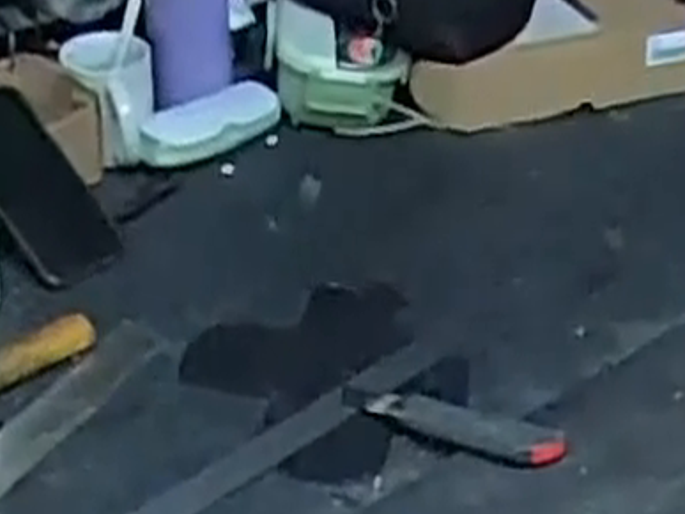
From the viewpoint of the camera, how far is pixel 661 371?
1052mm

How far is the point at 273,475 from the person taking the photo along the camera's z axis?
3.141 feet

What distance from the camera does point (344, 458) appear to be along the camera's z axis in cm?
97.3

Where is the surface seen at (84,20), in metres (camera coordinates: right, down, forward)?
(-0.225, -0.206, 1.229)

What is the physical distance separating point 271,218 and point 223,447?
239 mm

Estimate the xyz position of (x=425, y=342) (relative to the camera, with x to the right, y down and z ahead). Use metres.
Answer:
(0.064, 0.066, 1.064)

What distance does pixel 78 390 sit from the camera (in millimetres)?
1017

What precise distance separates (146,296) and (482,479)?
0.312 metres

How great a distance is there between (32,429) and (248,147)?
39.6cm

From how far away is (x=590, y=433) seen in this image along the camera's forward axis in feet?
3.191

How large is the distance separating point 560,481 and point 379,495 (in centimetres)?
12.3

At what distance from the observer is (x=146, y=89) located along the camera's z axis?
125.6 centimetres

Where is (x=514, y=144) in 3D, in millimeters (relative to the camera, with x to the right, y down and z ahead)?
(166, -108, 1342)

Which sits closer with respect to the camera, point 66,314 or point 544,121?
point 66,314

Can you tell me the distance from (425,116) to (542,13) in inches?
7.50

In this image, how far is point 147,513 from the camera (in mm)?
943

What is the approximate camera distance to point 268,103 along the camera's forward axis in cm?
129.9

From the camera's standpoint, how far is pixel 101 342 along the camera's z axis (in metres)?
1.040

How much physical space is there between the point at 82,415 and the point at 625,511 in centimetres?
38.9
